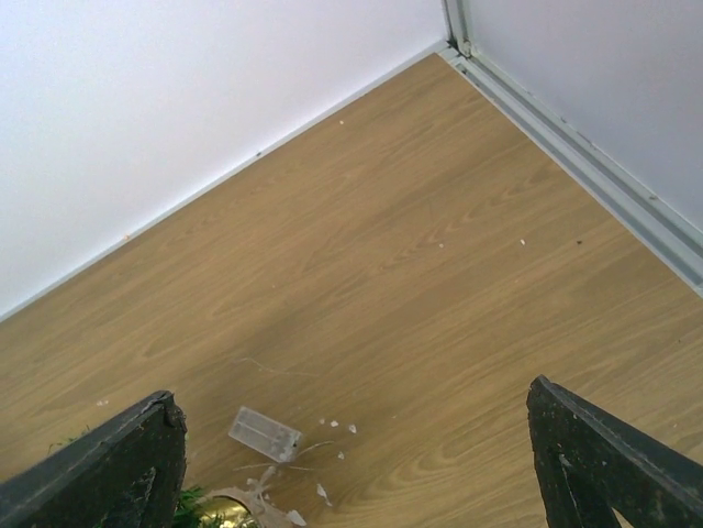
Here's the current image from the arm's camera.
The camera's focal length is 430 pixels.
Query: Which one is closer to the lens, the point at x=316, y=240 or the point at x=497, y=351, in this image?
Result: point at x=497, y=351
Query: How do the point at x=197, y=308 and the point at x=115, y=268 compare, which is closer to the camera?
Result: point at x=197, y=308
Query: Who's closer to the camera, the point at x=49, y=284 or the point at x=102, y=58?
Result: point at x=102, y=58
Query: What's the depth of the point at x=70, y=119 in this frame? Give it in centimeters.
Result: 56.4
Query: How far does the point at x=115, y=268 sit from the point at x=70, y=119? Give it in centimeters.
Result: 23.1
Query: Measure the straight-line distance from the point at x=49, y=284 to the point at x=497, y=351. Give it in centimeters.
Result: 74.4
